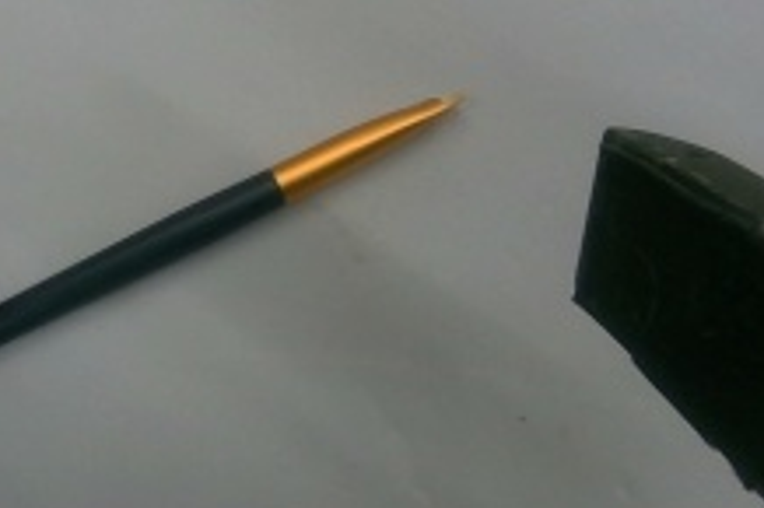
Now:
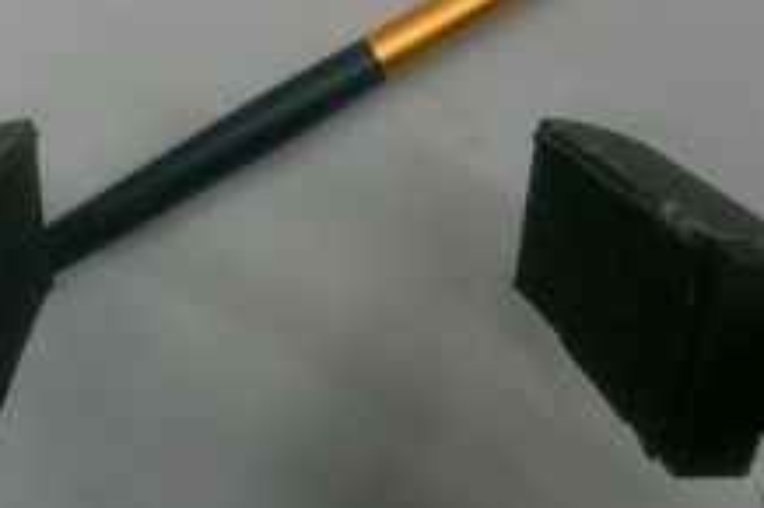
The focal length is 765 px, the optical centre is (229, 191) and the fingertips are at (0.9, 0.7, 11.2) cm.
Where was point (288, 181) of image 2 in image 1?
[199, 284]
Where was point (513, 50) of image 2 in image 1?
[395, 186]
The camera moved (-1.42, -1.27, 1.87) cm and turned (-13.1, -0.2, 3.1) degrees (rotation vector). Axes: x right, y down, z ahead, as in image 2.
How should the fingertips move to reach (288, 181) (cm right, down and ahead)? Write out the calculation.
In image 1: (199, 284)
Lens distortion: small
With the camera's turn undone = (199, 284) rotated by (13.1, 0.2, -3.1) degrees = (202, 110)
Disparity in x = 202 - 288 = -86 px
Pixels from centre = 202 - 229 = -27 px
Depth = (focal length * move right - pixels from centre * move ahead) / disparity = (765 * (-1.42) - (-27) * 1.87) / (-86) = (-1086.3 - (-50.49)) / (-86) = -1035.81 / (-86) = 12.0 cm
Right of the camera = (x - centre x) * depth / focal length = (288 - 229) * 12.0 / 765 = 0.9 cm
Down from the camera = (y - centre y) * depth / focal length = (181 - 191) * 12.0 / 765 = -0.2 cm
From the fingertips = (right, down, depth) - fingertips = (0.9, -0.2, 12.0) - (0.9, 0.7, 11.2) = (0.0, -0.9, 0.8) cm
Is that point where the fingertips would close? maybe
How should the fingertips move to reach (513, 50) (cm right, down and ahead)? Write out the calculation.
In image 1: (395, 186)
Lens distortion: small
With the camera's turn undone = (395, 186) rotated by (13.1, 0.2, -3.1) degrees = (397, -2)
Disparity in x = 397 - 513 = -116 px
Pixels from centre = 397 - 229 = 168 px
Depth = (focal length * move right - pixels from centre * move ahead) / disparity = (765 * (-1.42) - 168 * 1.87) / (-116) = (-1086.3 - 314.16) / (-116) = -1400.46 / (-116) = 12.1 cm
Right of the camera = (x - centre x) * depth / focal length = (513 - 229) * 12.1 / 765 = 4.5 cm
Down from the camera = (y - centre y) * depth / focal length = (50 - 191) * 12.1 / 765 = -2.2 cm
From the fingertips = (right, down, depth) - fingertips = (4.5, -2.2, 12.1) - (0.9, 0.7, 11.2) = (3.6, -2.9, 0.9) cm
Is that point where the fingertips would close? no
